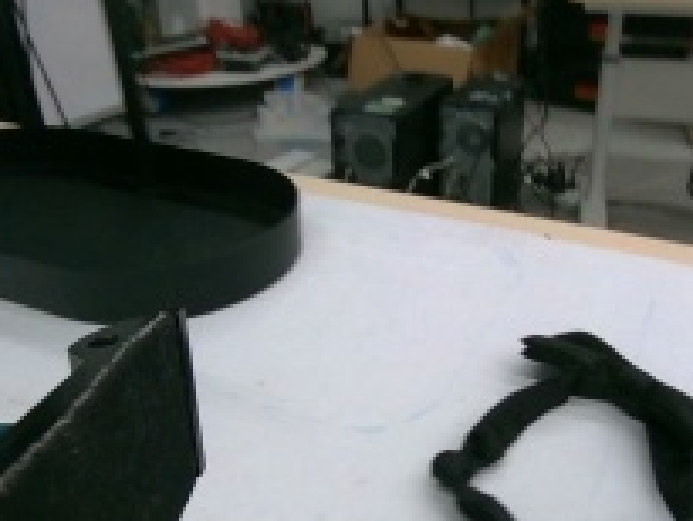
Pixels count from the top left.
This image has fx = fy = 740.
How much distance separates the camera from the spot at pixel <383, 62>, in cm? Estimated at 275.4 centimetres.
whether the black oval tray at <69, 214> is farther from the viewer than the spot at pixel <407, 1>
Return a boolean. false
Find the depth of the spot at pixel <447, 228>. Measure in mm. The spot at pixel <447, 228> sits about 450 millimetres away.
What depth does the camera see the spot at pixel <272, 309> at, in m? It's 0.379 metres away.
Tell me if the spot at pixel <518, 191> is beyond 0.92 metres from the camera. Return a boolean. true
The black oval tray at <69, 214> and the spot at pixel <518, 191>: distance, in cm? It's about 171.6 centimetres.
